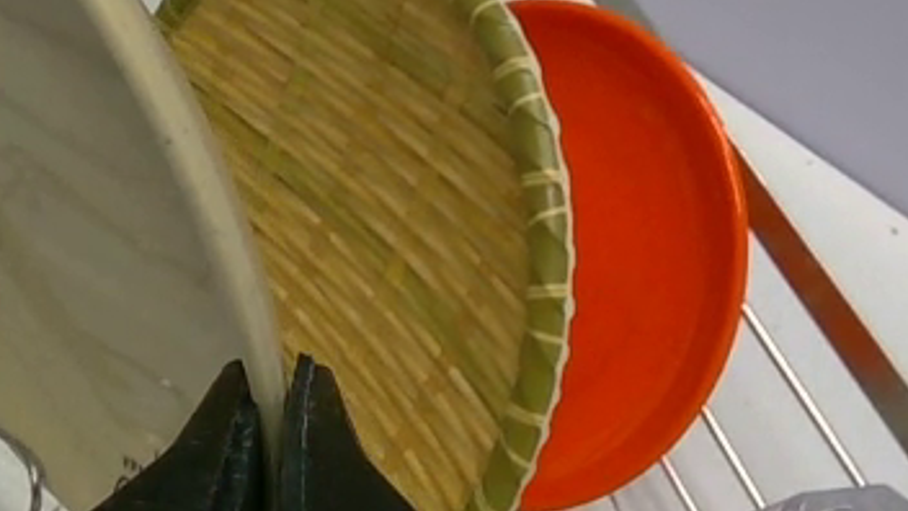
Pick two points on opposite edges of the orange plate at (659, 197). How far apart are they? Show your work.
Real span ~ 12.1 cm
Opposite edges: (627, 22), (636, 476)
Apparent span = sqrt((636 - 627)**2 + (476 - 22)**2) = 454 px
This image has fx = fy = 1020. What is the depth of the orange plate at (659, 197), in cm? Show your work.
Depth = focal length * real span / apparent span = 1020 * 12.1 / 454 = 27.2 cm
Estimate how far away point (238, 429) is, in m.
0.113
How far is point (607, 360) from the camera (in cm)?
28.3
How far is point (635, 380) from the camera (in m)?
0.275
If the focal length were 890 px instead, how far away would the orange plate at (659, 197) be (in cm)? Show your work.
Depth = focal length * real span / apparent span = 890 * 12.1 / 454 = 23.7 cm
